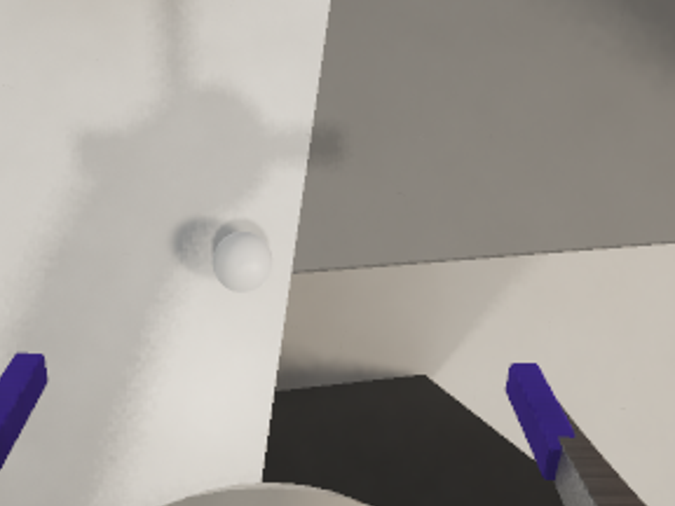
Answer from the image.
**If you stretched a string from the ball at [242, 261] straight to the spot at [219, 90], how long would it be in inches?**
3.8

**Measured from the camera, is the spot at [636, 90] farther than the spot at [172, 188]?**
yes

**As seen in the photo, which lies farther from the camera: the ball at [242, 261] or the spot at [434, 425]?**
spot at [434, 425]

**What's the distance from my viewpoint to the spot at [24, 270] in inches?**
12.0

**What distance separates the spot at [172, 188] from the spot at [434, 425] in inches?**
25.8

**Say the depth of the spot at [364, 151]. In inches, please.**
13.4

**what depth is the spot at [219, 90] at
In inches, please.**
12.5

